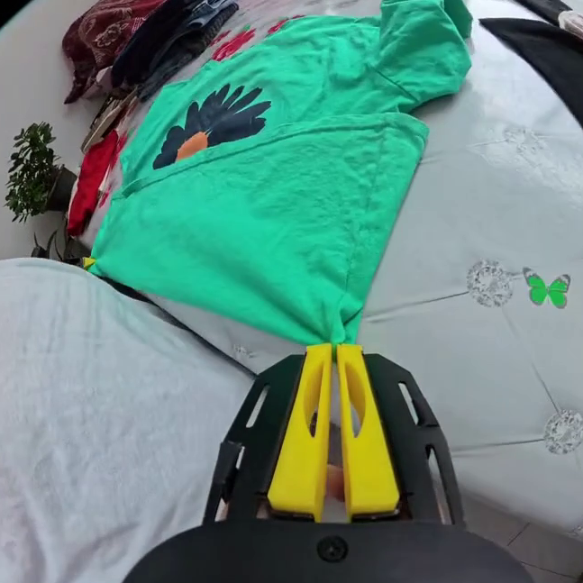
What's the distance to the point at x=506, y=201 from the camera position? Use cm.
15.9 cm
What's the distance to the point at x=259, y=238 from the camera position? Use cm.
28.0 cm
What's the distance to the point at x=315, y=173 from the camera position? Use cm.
26.3 cm
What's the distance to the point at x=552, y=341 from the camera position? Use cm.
12.0 cm
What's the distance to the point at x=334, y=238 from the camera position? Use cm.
23.6 cm
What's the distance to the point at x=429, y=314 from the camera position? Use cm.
17.7 cm
